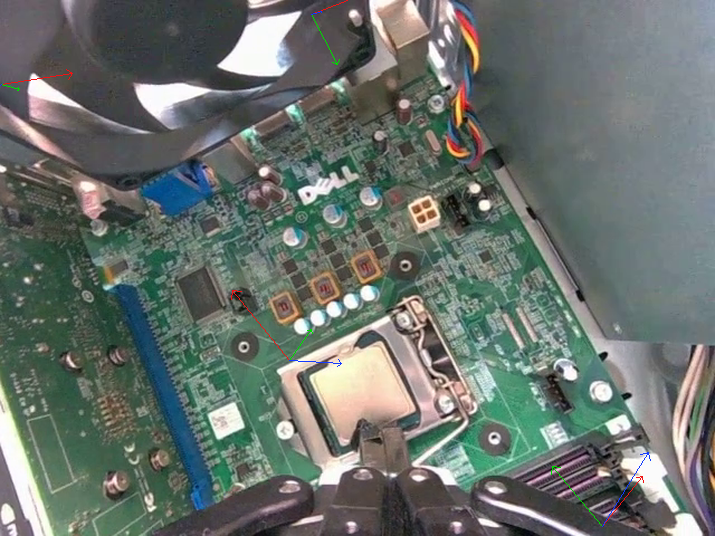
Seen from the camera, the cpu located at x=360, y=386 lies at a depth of 17.2 cm.
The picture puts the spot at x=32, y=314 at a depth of 13.8 cm.
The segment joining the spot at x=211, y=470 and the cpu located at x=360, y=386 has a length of 7.2 cm.
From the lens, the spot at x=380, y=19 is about 16.7 cm away.
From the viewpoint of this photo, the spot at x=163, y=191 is 17.8 cm away.
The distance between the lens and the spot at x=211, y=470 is 18.1 cm.
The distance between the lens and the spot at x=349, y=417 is 17.2 cm.
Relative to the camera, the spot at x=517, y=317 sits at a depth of 17.5 cm.
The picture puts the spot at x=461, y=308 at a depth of 17.8 cm.
